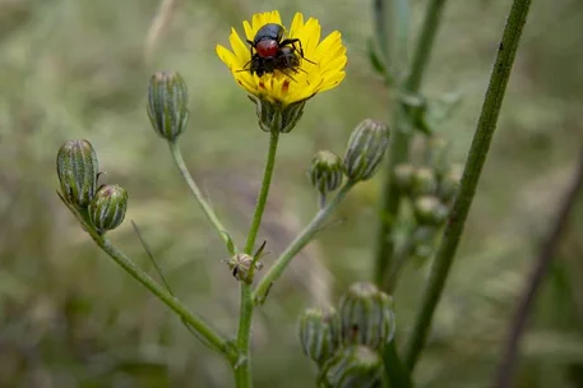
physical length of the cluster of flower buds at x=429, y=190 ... 2.5 centimeters
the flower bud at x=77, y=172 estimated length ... 1.2 centimeters
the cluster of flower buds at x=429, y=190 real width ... 1.3 centimeters
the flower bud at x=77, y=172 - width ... 0.7 centimeters
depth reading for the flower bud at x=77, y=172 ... 24.4 centimeters
